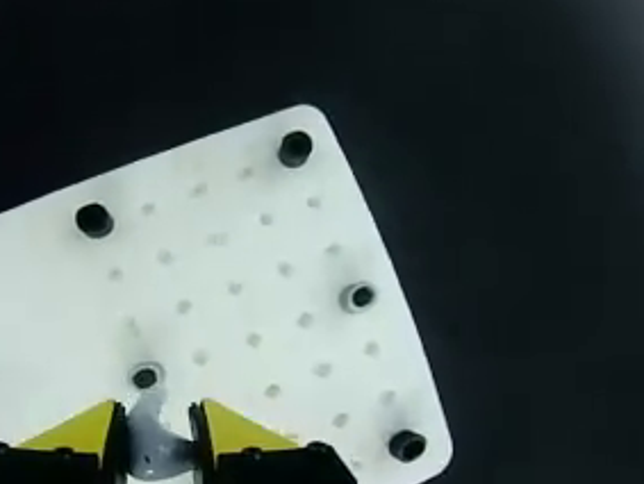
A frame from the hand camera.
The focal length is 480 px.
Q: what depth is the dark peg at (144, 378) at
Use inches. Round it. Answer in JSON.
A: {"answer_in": 6}
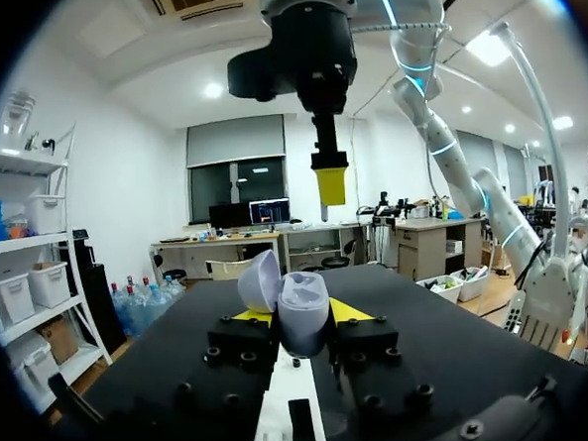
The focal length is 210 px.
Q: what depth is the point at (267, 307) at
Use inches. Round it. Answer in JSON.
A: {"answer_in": 3}
